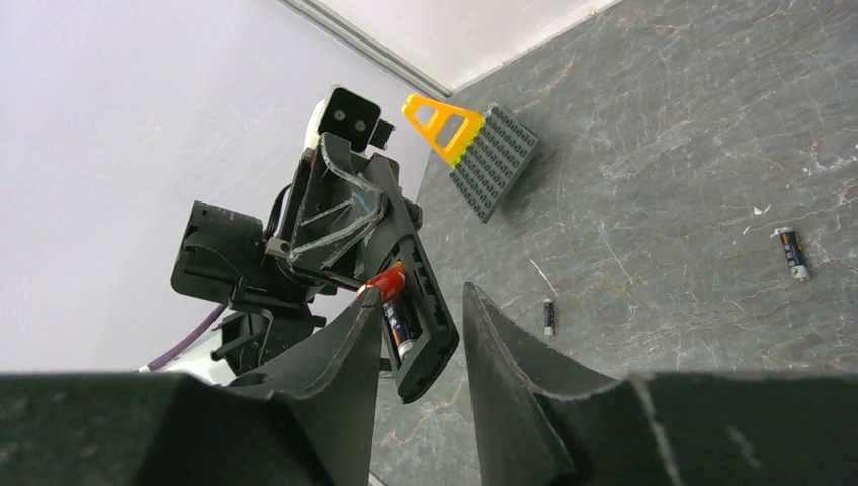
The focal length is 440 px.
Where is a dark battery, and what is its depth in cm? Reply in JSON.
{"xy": [793, 250], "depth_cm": 31.4}
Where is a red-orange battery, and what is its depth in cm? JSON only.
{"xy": [395, 272], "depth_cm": 18.4}
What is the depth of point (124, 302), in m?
0.64
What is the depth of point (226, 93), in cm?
73.0
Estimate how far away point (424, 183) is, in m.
0.86
